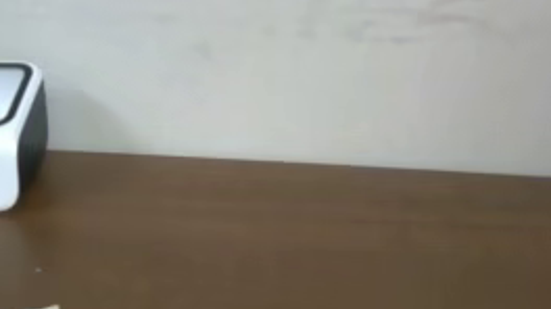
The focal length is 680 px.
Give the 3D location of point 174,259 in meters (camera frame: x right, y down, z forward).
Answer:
(-0.071, 0.074, 0.468)

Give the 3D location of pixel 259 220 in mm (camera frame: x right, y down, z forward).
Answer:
(-13, 52, 528)

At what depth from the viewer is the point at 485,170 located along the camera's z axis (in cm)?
63.8

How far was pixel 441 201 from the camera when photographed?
574 millimetres

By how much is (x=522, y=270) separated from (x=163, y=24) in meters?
0.35

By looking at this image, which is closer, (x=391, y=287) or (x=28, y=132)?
(x=391, y=287)

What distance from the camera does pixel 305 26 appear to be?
593 mm

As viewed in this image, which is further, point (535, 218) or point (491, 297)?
point (535, 218)

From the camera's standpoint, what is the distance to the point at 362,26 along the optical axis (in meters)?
0.59

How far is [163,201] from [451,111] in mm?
265

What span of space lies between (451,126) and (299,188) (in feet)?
0.49

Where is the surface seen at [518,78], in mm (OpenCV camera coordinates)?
(204, -62, 604)

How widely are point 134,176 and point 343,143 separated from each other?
19.2 cm

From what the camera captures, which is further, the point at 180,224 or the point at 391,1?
the point at 391,1

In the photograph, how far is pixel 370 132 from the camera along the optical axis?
62.8 centimetres

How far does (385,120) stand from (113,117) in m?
0.25

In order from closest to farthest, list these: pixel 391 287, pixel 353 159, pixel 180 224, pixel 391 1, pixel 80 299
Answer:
pixel 80 299, pixel 391 287, pixel 180 224, pixel 391 1, pixel 353 159

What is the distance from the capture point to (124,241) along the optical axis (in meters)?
0.49

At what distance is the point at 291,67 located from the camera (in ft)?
2.00

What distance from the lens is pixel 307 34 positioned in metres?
0.60

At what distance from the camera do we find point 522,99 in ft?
2.00

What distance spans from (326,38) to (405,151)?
12.7 cm

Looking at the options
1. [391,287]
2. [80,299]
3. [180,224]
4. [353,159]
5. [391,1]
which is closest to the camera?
[80,299]
